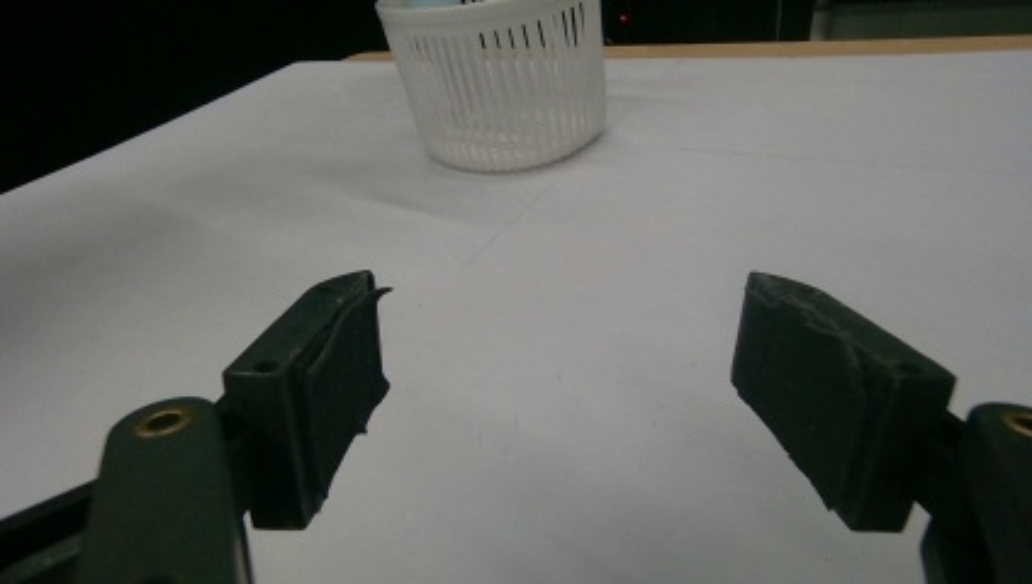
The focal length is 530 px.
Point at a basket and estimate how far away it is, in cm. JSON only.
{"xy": [505, 83], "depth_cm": 28.2}
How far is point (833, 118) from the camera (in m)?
0.296
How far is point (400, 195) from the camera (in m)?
0.319
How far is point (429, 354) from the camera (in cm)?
20.8
